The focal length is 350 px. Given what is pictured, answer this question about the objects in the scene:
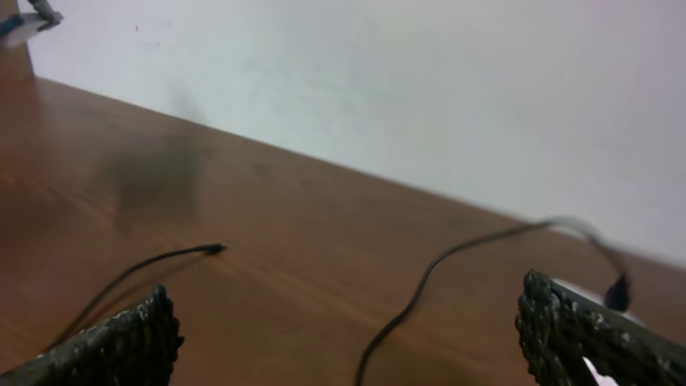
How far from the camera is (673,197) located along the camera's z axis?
500 millimetres

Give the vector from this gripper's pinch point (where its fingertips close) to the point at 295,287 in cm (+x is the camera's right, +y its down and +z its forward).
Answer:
(-4.6, 6.5, 26.4)

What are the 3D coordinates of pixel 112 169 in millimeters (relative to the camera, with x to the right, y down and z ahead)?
(-339, -32, 514)

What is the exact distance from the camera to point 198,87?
0.697m

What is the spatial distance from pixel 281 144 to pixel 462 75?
0.349m

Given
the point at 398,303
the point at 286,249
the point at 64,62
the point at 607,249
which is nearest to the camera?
the point at 398,303

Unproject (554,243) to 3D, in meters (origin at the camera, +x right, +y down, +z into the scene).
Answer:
(0.326, 0.080, 0.524)

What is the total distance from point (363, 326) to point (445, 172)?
350 millimetres

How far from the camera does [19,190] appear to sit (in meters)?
0.433

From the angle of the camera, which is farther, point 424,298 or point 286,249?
point 286,249

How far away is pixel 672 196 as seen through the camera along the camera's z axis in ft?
1.640

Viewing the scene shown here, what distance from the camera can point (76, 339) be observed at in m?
0.070

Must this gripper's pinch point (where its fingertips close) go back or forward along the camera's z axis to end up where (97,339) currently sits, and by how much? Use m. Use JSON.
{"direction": "back", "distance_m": 0.024}

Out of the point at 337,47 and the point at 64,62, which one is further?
the point at 64,62

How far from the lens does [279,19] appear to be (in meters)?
0.590

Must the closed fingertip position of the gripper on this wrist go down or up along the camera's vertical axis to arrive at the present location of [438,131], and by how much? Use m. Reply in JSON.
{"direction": "up", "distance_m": 0.133}

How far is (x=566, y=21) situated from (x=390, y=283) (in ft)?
1.378

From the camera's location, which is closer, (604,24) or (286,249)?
(286,249)

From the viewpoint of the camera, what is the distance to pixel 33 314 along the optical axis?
28.4 centimetres

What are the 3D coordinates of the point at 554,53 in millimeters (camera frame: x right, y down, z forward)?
(299, -192, 480)

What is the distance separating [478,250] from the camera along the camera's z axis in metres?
0.476

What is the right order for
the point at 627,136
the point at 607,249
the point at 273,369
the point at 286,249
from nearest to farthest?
the point at 273,369 < the point at 286,249 < the point at 627,136 < the point at 607,249

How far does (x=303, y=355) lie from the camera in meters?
0.290

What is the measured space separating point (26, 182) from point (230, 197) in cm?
25.9

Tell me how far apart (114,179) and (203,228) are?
0.181 meters

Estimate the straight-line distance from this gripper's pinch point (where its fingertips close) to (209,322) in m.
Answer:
0.253

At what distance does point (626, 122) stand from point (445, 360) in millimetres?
433
